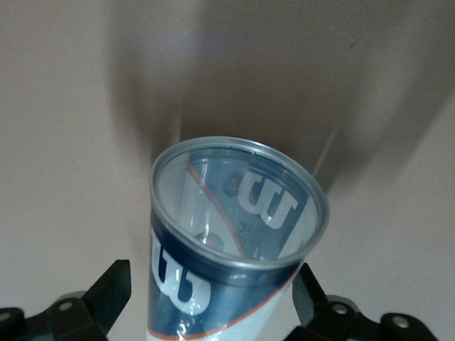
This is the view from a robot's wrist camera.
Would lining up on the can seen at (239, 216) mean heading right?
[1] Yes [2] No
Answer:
[1] Yes
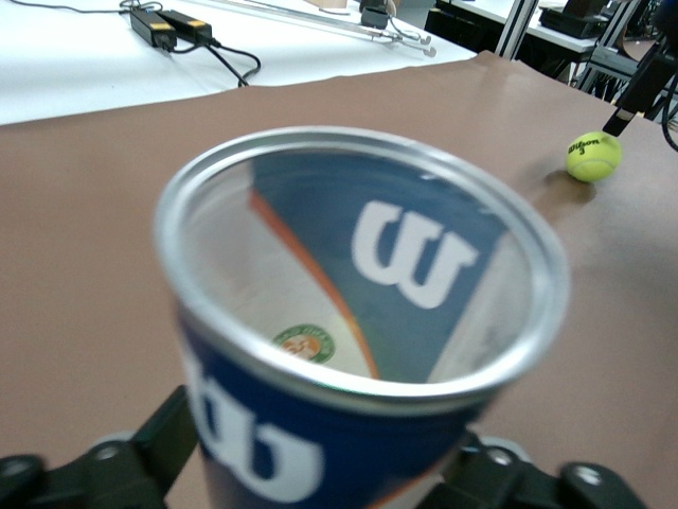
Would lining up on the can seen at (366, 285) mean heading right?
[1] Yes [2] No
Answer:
[1] Yes
